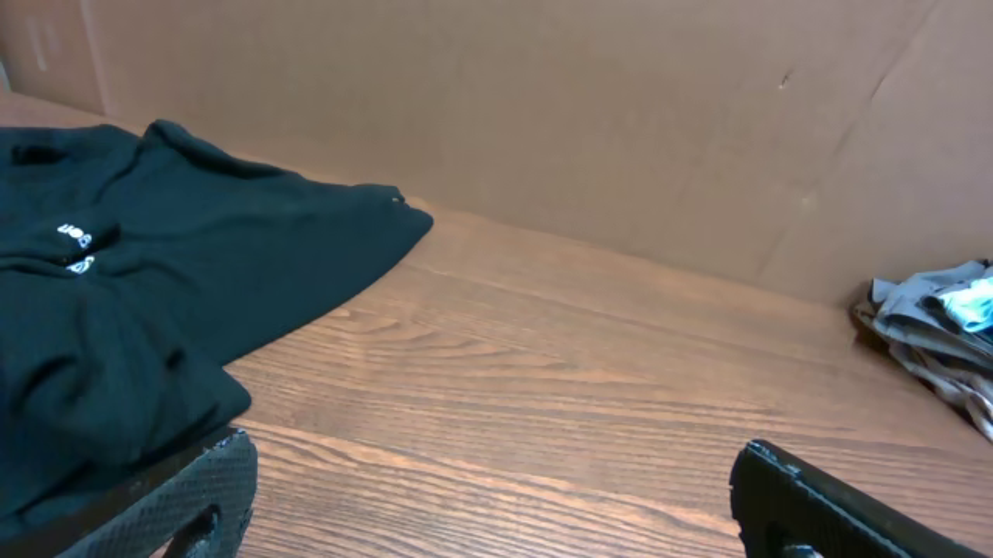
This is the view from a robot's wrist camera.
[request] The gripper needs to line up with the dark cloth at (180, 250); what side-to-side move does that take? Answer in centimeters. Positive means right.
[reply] -23.3
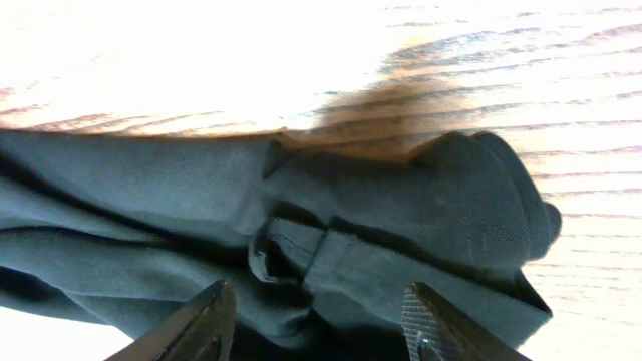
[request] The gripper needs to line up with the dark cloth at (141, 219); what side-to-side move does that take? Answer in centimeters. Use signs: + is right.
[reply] -9.2
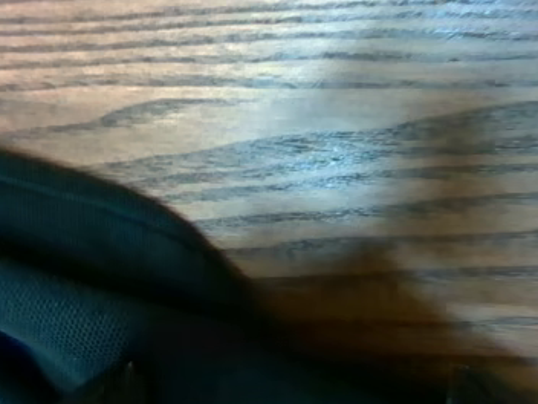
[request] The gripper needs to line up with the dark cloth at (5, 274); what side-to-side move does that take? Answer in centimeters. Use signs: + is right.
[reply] -7.0
